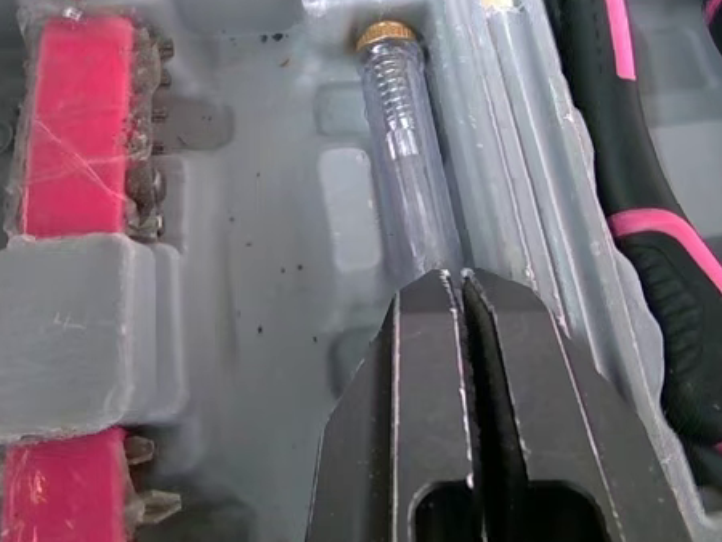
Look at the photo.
Looking through the camera, the pink bit holder located at 73,143 is about 101 mm away.
Looking through the camera, pixel 122,518 is about 84 mm away.
Looking through the camera, pixel 44,236 is about 96 mm away.
